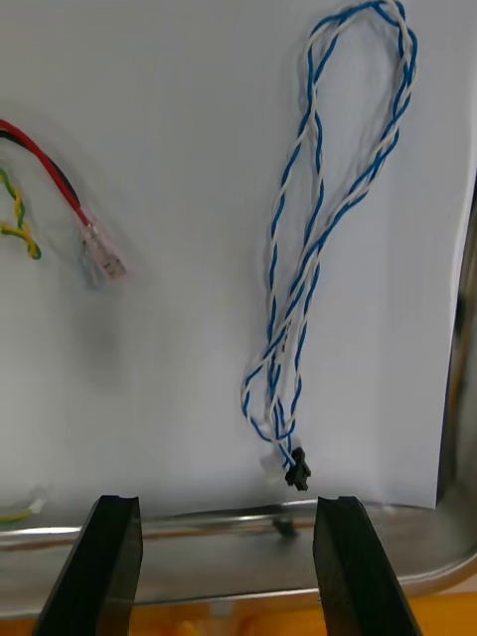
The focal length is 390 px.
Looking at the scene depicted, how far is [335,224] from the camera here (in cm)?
12.0

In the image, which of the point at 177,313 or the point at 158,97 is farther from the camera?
the point at 177,313

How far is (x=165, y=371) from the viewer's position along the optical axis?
0.132 meters

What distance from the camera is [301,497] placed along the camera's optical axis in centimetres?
15.2

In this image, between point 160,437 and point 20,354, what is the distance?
5.5 centimetres

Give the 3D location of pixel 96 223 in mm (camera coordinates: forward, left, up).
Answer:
(115, 39, 28)

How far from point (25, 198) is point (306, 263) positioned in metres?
0.085

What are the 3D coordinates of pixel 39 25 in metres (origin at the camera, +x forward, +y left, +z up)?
(0.098, 0.048, 0.074)

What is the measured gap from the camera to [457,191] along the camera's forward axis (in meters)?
0.119

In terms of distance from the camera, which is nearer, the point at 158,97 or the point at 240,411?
the point at 158,97

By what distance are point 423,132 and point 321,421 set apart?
99 millimetres

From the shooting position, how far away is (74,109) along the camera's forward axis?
0.105 meters

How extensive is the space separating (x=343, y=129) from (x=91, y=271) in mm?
85

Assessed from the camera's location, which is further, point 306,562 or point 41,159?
point 306,562

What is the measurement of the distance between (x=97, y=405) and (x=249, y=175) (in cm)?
9.0

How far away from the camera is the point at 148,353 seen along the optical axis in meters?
0.129

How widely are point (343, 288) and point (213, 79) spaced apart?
0.236 feet

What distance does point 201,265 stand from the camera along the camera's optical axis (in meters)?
0.121

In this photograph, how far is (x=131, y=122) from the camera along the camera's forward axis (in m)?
0.107

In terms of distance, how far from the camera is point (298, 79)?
0.350 ft

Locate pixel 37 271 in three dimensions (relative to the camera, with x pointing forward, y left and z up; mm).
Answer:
(118, 58, 14)
